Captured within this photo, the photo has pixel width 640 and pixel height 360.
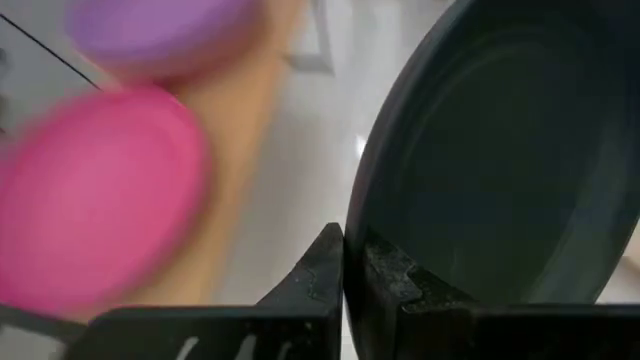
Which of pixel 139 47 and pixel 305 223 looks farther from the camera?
pixel 305 223

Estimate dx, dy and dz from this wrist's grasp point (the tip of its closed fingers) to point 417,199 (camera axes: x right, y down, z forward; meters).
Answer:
(0.026, -0.013, 0.012)

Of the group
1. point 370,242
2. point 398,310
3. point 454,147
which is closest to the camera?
point 398,310

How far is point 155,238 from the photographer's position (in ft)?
0.853

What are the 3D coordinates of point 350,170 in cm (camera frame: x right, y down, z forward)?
(3.6, -1.6, 42.3)

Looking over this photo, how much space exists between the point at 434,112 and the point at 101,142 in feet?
1.055

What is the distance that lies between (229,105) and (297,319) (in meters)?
0.301

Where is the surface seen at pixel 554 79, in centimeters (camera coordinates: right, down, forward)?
(9.9, -4.4, 13.6)

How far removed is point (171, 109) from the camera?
309 millimetres

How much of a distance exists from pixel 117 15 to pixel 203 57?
121 mm

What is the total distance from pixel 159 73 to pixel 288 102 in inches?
8.21

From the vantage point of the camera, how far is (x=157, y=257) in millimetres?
250

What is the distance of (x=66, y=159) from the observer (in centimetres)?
30.6

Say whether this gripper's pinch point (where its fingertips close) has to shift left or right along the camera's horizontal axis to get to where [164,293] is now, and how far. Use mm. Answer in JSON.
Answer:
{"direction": "left", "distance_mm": 131}

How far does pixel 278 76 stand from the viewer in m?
0.313

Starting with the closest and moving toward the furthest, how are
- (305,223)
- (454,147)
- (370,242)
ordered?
(370,242)
(454,147)
(305,223)

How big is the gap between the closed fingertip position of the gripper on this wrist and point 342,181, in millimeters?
310

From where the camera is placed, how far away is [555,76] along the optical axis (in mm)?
136

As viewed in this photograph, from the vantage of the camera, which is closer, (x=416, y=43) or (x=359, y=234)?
(x=359, y=234)

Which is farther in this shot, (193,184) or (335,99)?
(335,99)

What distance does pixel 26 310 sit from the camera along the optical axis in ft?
0.829

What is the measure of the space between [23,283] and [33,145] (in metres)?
0.138

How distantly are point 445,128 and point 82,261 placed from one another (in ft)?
0.945

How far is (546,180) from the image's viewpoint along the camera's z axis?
0.501 ft

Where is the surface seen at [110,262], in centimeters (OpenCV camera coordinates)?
(-16.9, 6.4, 25.6)

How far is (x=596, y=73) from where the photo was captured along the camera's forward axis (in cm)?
14.5

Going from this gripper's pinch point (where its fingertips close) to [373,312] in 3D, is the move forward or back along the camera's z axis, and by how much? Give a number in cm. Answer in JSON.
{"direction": "back", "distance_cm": 3.3}
